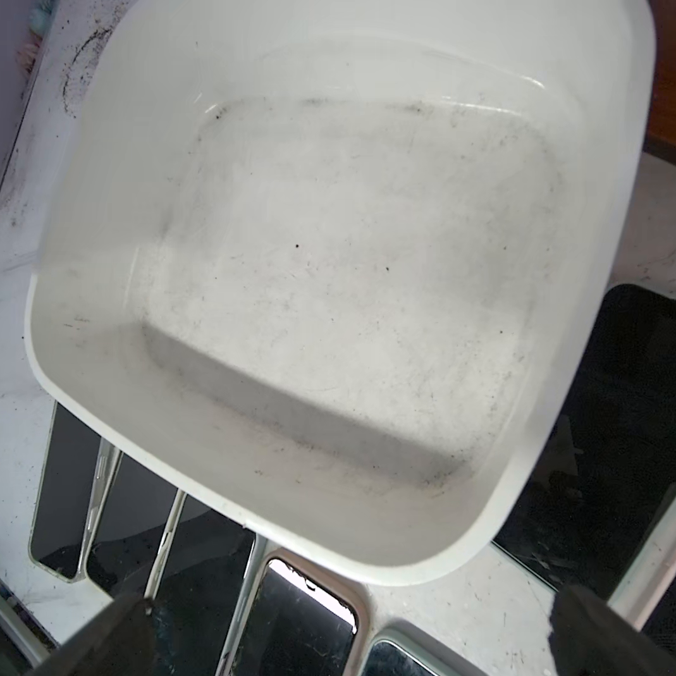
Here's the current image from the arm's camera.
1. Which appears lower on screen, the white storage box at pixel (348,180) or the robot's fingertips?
the robot's fingertips
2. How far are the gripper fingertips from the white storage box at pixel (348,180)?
about 0.272 m
